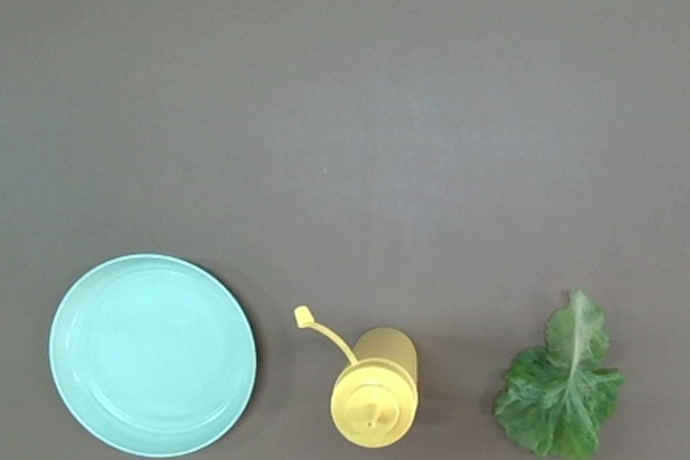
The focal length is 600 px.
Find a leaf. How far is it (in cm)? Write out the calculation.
Position in the image: (557, 400)
Opposite edges: (534, 452), (595, 306)
Span in the image = √((595 − 534)² + (452 − 306)²) = 158 px
True span ≈ 15.4 cm
Distance from the camera = focal length × true span / span in the image = 600 × 15.4 / 158 = 58.5 cm
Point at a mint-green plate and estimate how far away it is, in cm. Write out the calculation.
Position in the image: (153, 341)
Opposite edges: (50, 355), (255, 355)
Span in the image = 255 − 50 = 205 px
True span ≈ 19.8 cm
Distance from the camera = focal length × true span / span in the image = 600 × 19.8 / 205 = 58.0 cm
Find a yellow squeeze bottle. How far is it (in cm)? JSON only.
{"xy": [373, 400], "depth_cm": 42.3}
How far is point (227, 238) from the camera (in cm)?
58.1
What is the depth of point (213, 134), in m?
0.57
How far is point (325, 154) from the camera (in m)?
0.57
